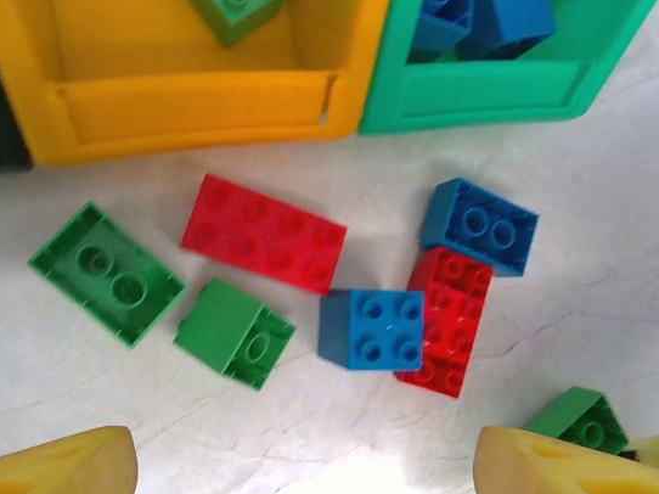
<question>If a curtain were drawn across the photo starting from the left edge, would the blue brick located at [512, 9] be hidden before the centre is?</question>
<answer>No.</answer>
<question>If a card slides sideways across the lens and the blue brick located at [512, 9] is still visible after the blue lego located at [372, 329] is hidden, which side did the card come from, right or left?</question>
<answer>Left.</answer>
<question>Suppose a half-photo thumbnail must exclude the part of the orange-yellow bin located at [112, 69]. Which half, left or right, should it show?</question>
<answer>Right.</answer>
